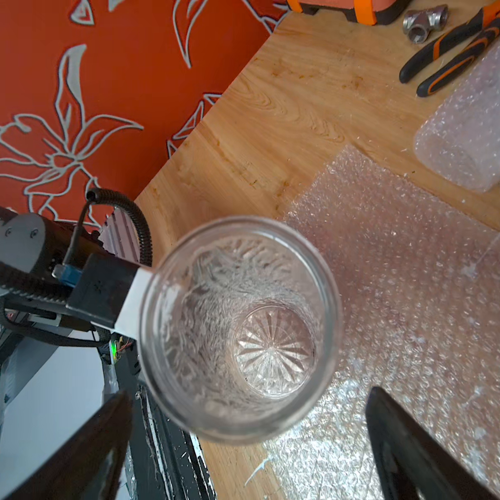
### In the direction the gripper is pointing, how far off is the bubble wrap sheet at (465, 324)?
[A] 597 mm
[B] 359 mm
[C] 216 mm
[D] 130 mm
[D] 130 mm

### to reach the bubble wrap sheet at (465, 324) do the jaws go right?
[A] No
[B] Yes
[B] Yes

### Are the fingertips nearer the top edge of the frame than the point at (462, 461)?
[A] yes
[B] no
[A] yes

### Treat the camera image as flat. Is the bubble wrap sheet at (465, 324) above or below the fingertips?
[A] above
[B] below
[A] above

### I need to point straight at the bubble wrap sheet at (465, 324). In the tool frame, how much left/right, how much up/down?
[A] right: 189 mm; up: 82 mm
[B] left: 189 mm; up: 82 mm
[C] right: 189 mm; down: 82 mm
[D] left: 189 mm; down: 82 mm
[C] right: 189 mm; down: 82 mm

